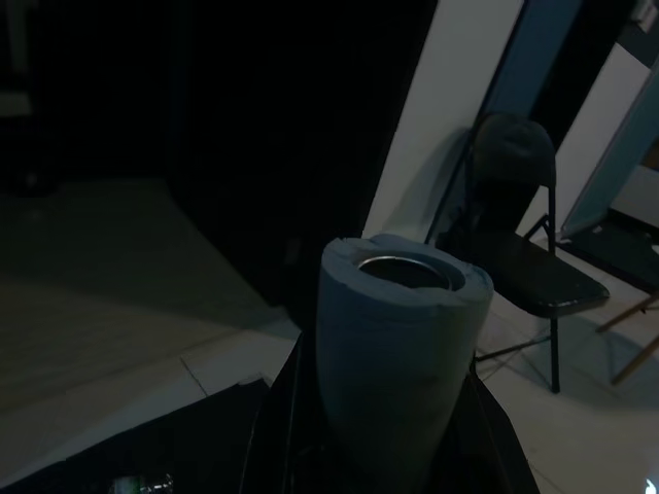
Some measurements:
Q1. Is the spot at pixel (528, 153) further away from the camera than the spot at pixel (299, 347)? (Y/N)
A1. Y

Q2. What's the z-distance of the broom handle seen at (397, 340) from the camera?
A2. The camera is separated from the broom handle seen at (397, 340) by 5.8 cm.

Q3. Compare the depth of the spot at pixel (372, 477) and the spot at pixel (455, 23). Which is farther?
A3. From the camera's viewpoint, the farther of the spot at pixel (372, 477) and the spot at pixel (455, 23) is the spot at pixel (455, 23).

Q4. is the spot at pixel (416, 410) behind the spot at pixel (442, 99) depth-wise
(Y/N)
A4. N

